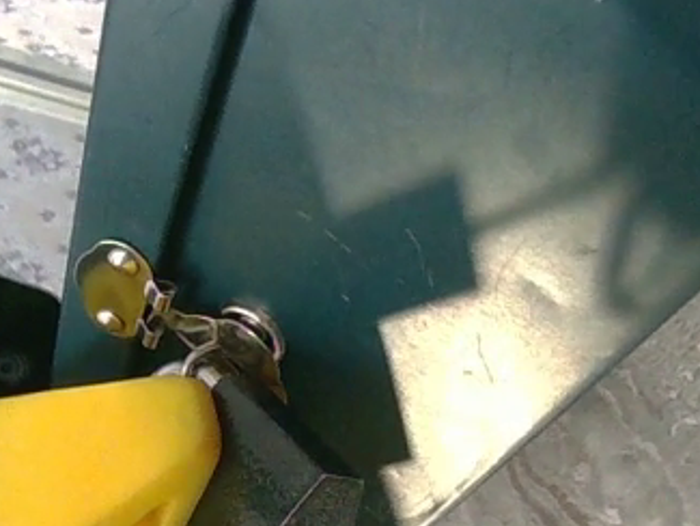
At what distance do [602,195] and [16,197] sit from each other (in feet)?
2.531

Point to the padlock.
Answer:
(257, 501)

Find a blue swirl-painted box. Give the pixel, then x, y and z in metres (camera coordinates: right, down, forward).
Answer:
[539,104], at (0.019, -0.015, 0.084)

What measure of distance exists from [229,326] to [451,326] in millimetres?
35

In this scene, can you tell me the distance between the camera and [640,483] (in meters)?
0.198

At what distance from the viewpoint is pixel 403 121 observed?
9.6cm

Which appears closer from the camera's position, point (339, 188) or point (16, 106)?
point (339, 188)

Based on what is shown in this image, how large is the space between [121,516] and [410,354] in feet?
0.135

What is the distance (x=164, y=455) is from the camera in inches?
4.17

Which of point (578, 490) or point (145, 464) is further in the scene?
point (578, 490)

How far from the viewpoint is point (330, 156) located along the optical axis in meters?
0.102

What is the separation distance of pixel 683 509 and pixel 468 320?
118 millimetres

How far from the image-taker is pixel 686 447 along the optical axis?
188 mm

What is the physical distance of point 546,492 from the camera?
0.227 m

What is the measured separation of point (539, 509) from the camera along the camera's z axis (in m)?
0.227

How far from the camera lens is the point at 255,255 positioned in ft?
0.357

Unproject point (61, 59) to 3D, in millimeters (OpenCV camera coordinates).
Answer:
(-265, -186, 793)

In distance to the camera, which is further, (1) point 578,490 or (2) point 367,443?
(1) point 578,490

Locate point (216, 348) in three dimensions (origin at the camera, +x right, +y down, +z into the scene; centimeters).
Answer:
(-1.9, 1.2, 11.8)
